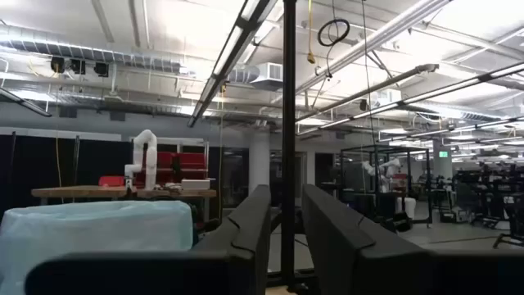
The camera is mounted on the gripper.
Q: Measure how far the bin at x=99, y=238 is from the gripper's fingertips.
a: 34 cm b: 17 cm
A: a
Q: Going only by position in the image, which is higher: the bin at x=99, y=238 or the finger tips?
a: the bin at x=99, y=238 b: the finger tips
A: b
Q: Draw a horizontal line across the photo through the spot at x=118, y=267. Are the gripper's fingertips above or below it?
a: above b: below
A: a
